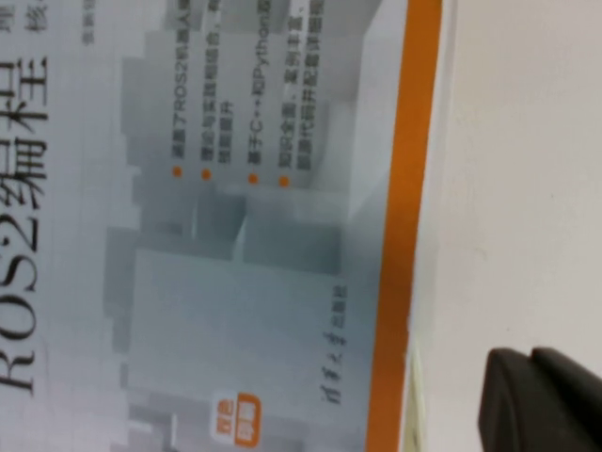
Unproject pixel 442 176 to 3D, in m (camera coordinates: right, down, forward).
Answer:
(0.060, -0.026, 0.240)

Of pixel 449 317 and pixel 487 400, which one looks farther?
pixel 449 317

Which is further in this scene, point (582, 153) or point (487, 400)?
point (582, 153)

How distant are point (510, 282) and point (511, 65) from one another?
87mm

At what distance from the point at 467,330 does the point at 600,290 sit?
0.173 ft

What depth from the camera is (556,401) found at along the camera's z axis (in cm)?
9.2

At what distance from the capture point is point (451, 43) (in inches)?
9.31

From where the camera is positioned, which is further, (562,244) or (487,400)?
(562,244)

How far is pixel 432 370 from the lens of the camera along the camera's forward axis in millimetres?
246

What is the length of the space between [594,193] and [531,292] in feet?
0.149

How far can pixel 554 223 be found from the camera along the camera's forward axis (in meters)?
0.229

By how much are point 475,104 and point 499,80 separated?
0.042ft

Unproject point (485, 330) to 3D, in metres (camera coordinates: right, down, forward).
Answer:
(0.078, 0.038, 0.239)

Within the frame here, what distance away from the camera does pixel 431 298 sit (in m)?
0.244

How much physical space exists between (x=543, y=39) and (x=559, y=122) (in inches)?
1.32

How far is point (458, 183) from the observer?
0.782ft

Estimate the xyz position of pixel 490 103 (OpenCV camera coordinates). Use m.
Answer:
(0.078, -0.055, 0.234)

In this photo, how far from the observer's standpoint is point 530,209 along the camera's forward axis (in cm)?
23.1

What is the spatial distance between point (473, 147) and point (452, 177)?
0.015m

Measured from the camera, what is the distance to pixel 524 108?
0.230m

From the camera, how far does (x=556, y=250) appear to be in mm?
230
